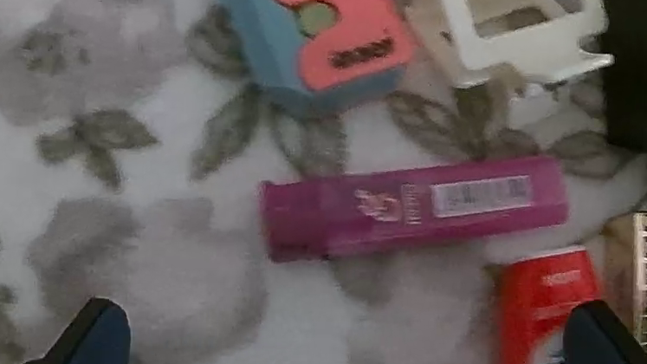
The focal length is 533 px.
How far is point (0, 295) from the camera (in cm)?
12.4
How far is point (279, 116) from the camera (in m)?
0.147
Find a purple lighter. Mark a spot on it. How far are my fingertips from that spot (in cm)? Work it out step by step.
Where the fingertips would meet: at (341, 293), depth ≈ 13.1 cm
Purple lighter: at (415, 207), depth ≈ 13.1 cm
Ahead = object depth − fingertip depth = 13.1 − 13.1 = 0.0 cm
Right of the fingertips ≈ 1.8 cm
Down from the fingertips ≈ -2.2 cm
Straight-line distance = √(ahead² + right² + down²) = √(0.0² + 1.8² + (-2.2)²) = 2.8 cm
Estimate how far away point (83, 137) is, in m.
0.141
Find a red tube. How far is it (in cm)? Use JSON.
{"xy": [545, 357], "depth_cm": 11.5}
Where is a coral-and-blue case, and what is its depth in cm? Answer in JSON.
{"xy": [311, 10], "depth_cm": 13.8}
